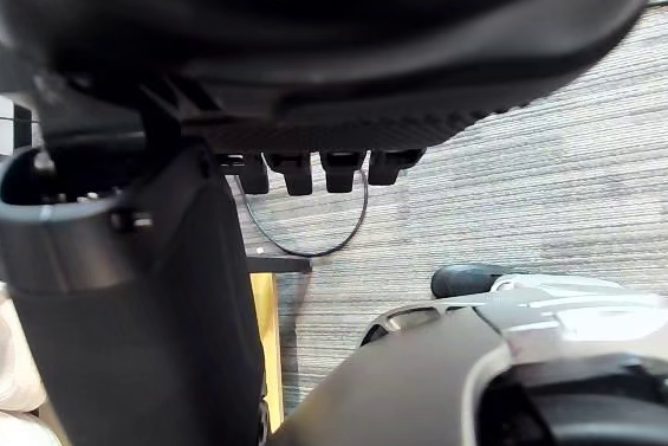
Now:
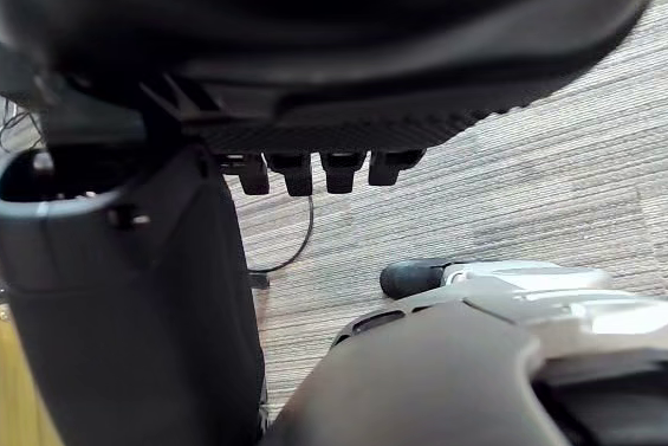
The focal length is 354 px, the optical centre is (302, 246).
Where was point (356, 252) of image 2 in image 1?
[408, 249]
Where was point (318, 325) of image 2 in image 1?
[358, 318]
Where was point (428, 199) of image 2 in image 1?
[497, 202]
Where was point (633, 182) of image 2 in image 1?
out of view
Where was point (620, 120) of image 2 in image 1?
out of view
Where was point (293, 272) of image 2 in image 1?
[338, 261]
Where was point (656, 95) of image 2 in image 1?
out of view
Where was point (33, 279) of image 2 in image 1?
on the gripper
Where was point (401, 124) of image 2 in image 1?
on the gripper
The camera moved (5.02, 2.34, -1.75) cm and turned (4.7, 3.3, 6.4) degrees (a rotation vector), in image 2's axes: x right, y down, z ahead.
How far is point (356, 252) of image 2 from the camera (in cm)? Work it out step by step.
In image 1: (408, 249)
Lens distortion: small
Without the rotation = (408, 249) rotated by (-4.7, -3.3, -6.4) degrees = (388, 267)
Disparity in x = 388 - 356 = 32 px
Pixels from centre = 388 - 302 = 86 px
Depth = (focal length * move right - pixels from centre * move ahead) / disparity = (354 * 5.02 - 86 * (-1.75)) / 32 = (1777.08 - (-150.5)) / 32 = 1927.58 / 32 = 60.2 cm
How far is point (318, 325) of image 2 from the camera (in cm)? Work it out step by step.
In image 1: (358, 318)
Lens distortion: small
Without the rotation = (358, 318) rotated by (-4.7, -3.3, -6.4) degrees = (348, 342)
Disparity in x = 348 - 318 = 30 px
Pixels from centre = 348 - 302 = 46 px
Depth = (focal length * move right - pixels from centre * move ahead) / disparity = (354 * 5.02 - 46 * (-1.75)) / 30 = (1777.08 - (-80.5)) / 30 = 1857.58 / 30 = 61.9 cm
